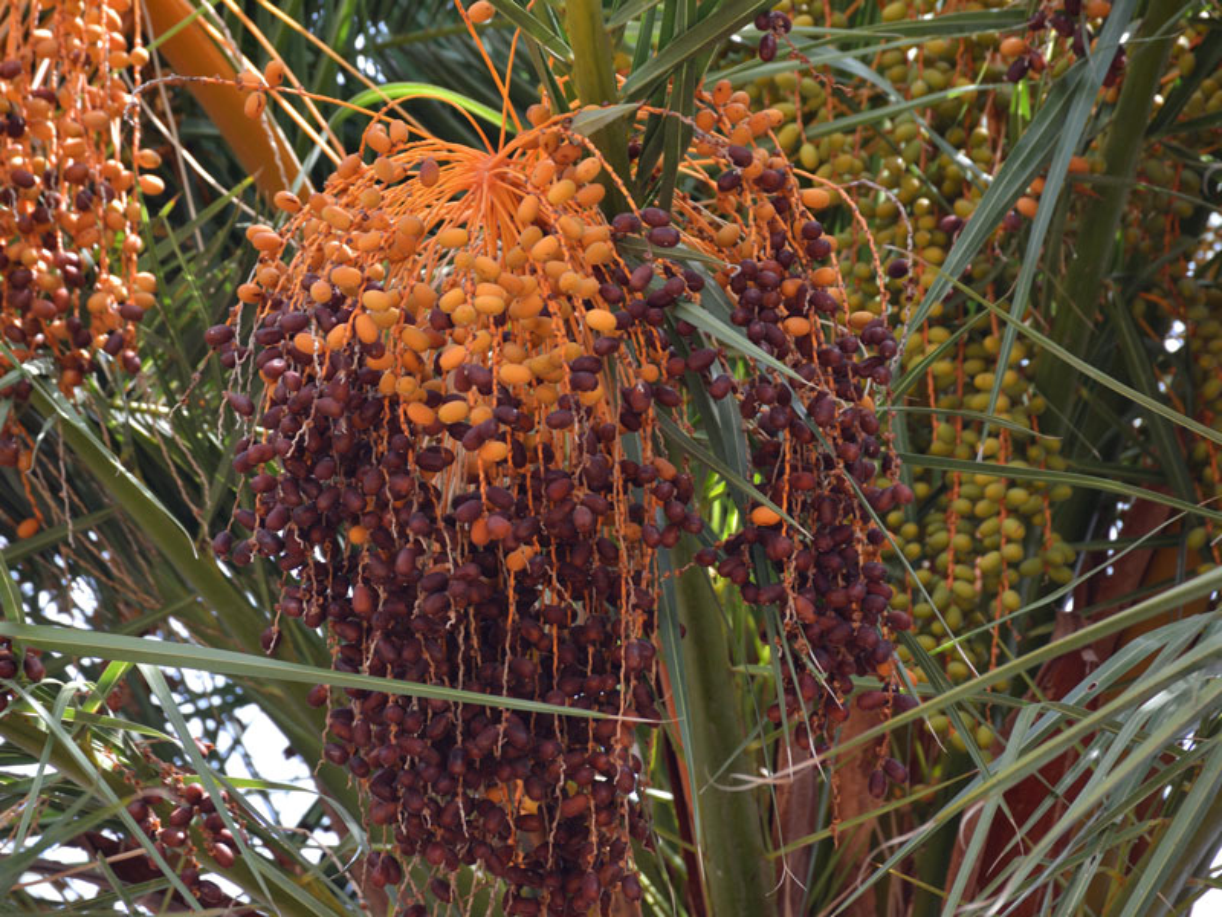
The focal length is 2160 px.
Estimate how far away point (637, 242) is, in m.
1.383
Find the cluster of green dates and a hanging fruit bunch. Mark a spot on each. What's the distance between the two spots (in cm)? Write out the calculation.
Cluster of green dates: at (976, 512), depth: about 174.6 cm
Hanging fruit bunch: at (544, 469), depth: about 133.1 cm
Gap across the image: about 33.9 cm
Depth gap = 174.6 - 133.1 = 41.5 cm
Straight-line distance = sqrt(gap across the image^2 + depth gap^2) = sqrt(33.9^2 + 41.5^2) = 53.6 cm
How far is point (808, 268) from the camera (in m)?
1.411
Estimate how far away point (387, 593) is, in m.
1.329
